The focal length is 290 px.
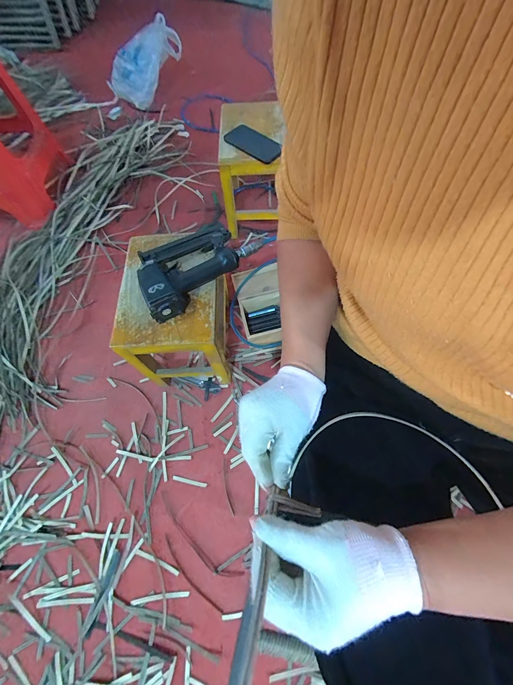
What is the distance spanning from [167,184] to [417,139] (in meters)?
1.157

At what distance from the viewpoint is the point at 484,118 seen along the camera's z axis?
0.118 m

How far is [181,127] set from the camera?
1.227 meters

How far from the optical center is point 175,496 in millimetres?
659

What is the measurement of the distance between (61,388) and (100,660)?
57.8 centimetres

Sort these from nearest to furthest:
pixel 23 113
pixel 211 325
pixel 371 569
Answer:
pixel 371 569
pixel 211 325
pixel 23 113

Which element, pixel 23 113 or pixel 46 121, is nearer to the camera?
pixel 23 113

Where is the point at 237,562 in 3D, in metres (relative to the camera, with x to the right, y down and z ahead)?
(-0.042, 0.470, 0.611)

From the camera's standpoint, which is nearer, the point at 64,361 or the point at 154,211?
the point at 64,361

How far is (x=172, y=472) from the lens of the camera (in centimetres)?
68.1

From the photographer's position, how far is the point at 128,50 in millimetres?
1165

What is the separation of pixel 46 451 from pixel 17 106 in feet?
3.813

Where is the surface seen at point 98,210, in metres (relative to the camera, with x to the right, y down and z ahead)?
(-0.553, -0.461, 1.003)

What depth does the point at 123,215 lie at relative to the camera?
1009 millimetres

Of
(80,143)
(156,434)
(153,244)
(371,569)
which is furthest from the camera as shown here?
(80,143)

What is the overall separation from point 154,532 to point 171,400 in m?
0.296

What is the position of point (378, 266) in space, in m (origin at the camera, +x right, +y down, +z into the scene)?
(0.078, -0.048, 0.182)

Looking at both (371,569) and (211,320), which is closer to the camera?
(371,569)

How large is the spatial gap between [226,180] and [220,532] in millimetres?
881

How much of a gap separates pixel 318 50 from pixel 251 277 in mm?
733

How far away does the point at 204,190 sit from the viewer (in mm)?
1078

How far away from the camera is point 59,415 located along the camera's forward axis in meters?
0.735

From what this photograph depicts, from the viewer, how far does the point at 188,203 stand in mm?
1058
